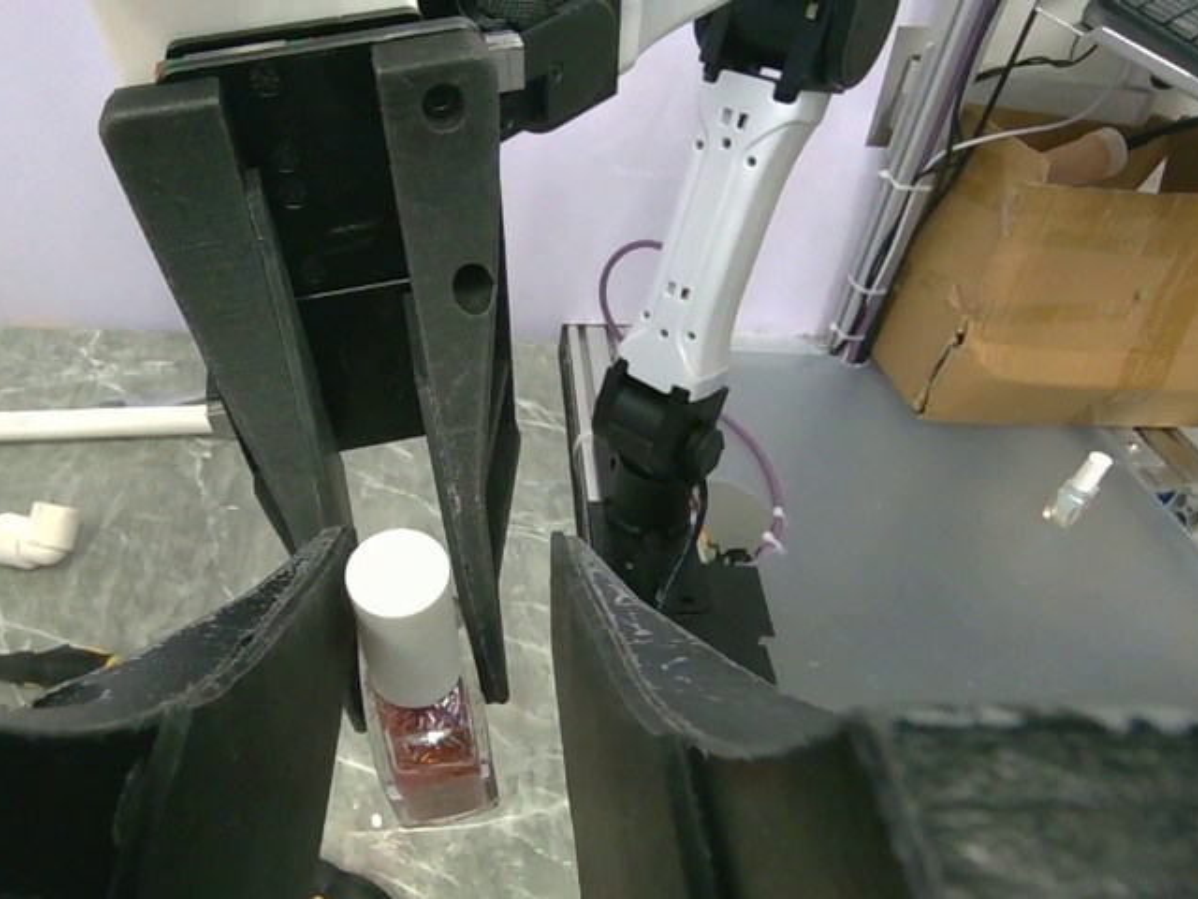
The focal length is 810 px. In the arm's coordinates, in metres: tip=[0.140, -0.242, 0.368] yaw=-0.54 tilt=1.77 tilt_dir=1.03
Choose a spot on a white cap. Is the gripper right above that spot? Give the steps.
White cap: pixel (397, 570)
Going straight down, the gripper lands at: (454, 575)
Error right in the image ≈ -0.007 m
Error up in the image ≈ -0.024 m
Image right, in the arm's axes = (cos(yaw), sin(yaw)) = (cos(-0.54), sin(-0.54)) = (0.858, -0.514)
Image up, in the arm's axes = (-sin(yaw), cos(yaw)) = (0.514, 0.858)
Move = error right * image right + error up * image up = -0.007 * (0.858, -0.514) + (-0.024) * (0.514, 0.858) = (-0.018, -0.017) m
Goal = tip + move = (0.140, -0.242) + (-0.018, -0.017) = (0.122, -0.259) m
Length of the move = sqrt((-0.018)^2 + (-0.017)^2) = 0.025 m
Lined up (within 0.02 m)? 0.025 >= 0.02, so no
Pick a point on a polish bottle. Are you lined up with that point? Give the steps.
Polish bottle: pixel (420, 692)
Going straight down, the gripper lands at: (454, 575)
Error right in the image ≈ -0.005 m
Error up in the image ≈ -0.027 m
Image right, in the arm's axes = (cos(yaw), sin(yaw)) = (cos(-0.54), sin(-0.54)) = (0.858, -0.514)
Image up, in the arm's axes = (-sin(yaw), cos(yaw)) = (0.514, 0.858)
Move = error right * image right + error up * image up = -0.005 * (0.858, -0.514) + (-0.027) * (0.514, 0.858) = (-0.018, -0.021) m
Goal = tip + move = (0.140, -0.242) + (-0.018, -0.021) = (0.122, -0.263) m
Length of the move = sqrt((-0.018)^2 + (-0.021)^2) = 0.028 m
Lined up (within 0.02 m)? 0.028 >= 0.02, so no
